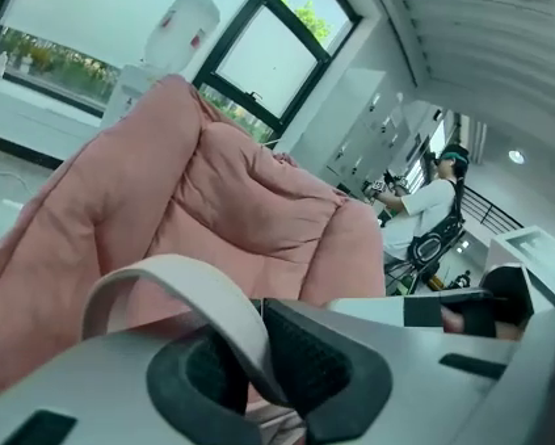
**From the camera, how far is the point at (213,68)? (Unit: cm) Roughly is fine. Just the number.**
120

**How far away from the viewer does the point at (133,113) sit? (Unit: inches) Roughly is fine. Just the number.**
9

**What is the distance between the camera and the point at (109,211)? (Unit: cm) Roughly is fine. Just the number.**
21

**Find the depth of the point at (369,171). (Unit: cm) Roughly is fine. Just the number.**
179

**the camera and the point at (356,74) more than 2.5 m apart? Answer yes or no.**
No

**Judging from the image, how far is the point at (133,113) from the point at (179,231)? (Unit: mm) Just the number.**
216

